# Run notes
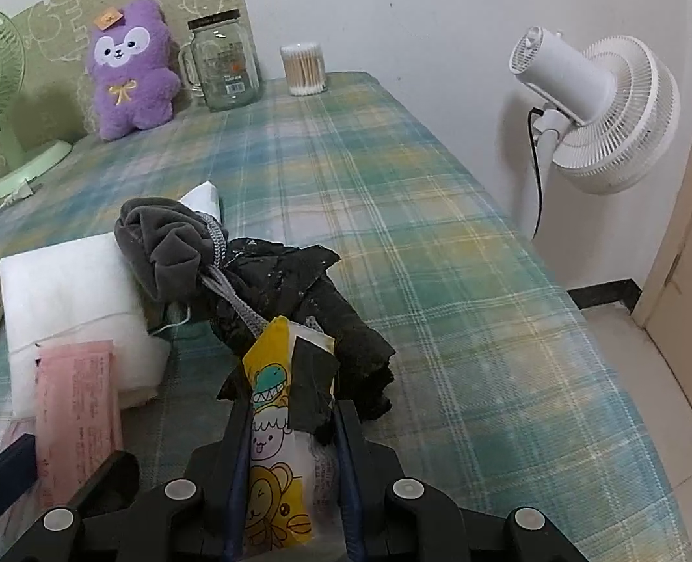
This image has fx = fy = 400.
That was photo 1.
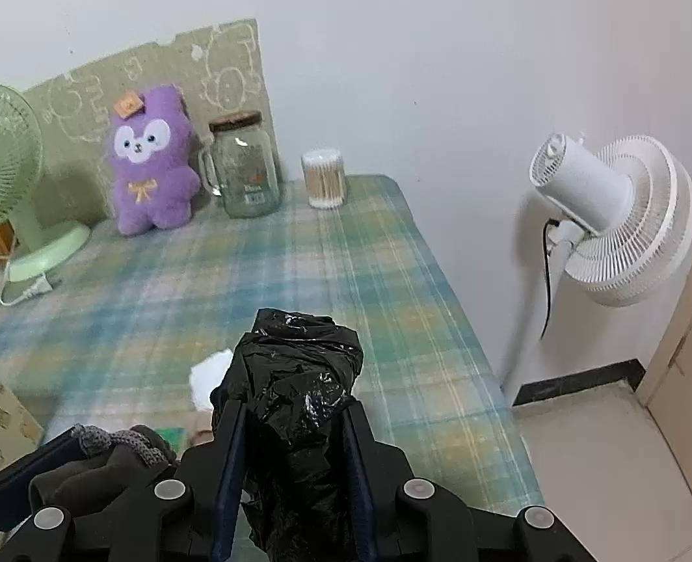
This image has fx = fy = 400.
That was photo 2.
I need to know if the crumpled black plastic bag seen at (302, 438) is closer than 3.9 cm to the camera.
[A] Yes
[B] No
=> [B]
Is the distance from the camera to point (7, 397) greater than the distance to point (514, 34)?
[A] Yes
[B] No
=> [B]
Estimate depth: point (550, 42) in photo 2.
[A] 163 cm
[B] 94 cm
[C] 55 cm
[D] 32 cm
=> [C]
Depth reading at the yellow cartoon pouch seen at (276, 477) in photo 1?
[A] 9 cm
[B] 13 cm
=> [A]
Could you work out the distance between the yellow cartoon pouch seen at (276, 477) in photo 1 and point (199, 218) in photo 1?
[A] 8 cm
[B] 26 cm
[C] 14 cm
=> [C]
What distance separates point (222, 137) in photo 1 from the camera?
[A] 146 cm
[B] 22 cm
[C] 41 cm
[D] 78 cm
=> [C]
